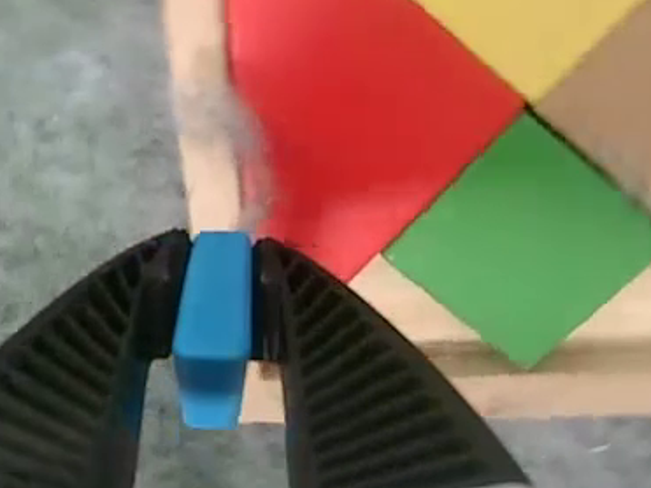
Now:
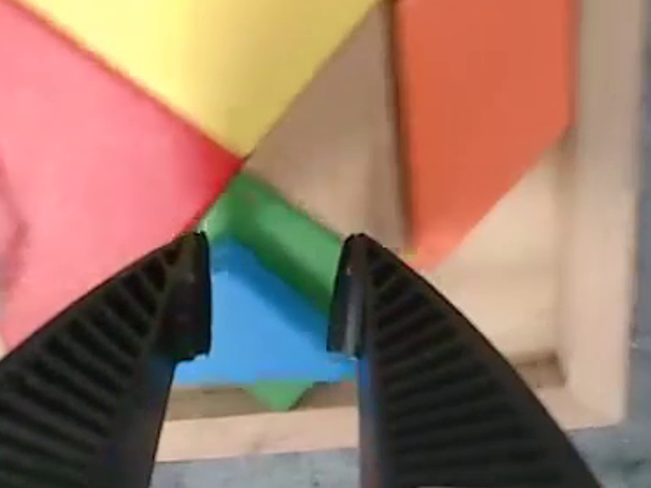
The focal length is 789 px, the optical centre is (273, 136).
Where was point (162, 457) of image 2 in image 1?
hidden
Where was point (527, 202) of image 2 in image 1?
out of view
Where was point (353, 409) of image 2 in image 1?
[586, 382]
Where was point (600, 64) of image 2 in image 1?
out of view
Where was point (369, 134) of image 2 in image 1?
out of view
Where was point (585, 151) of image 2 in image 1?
out of view
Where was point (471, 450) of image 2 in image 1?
on the gripper
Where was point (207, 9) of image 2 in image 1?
out of view
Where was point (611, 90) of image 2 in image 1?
out of view
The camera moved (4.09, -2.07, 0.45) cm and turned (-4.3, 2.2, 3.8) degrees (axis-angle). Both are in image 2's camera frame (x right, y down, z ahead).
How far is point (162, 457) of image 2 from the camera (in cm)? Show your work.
Match in image 1: hidden, so can't triangulate
Depth by eye ~ 15.4 cm
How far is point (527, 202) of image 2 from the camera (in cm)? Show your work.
Match in image 1: out of view, so can't triangulate
Depth by eye ~ 13.6 cm
